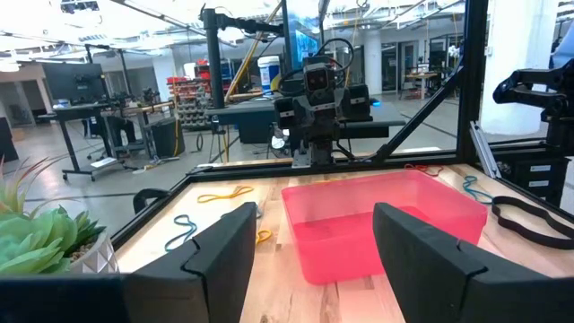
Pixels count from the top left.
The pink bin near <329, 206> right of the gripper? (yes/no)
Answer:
Yes
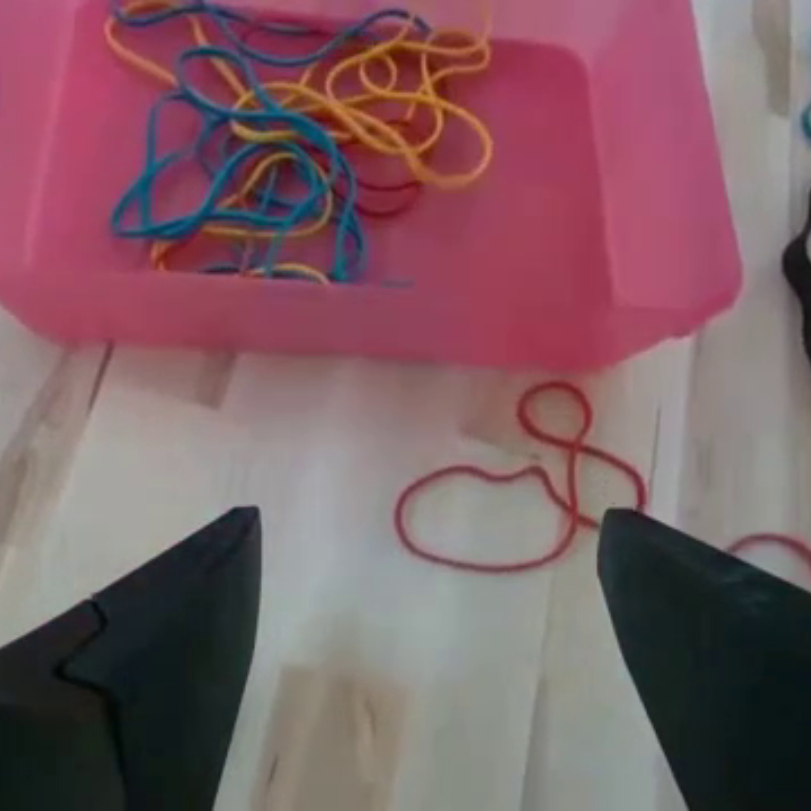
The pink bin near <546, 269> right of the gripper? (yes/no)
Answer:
Yes
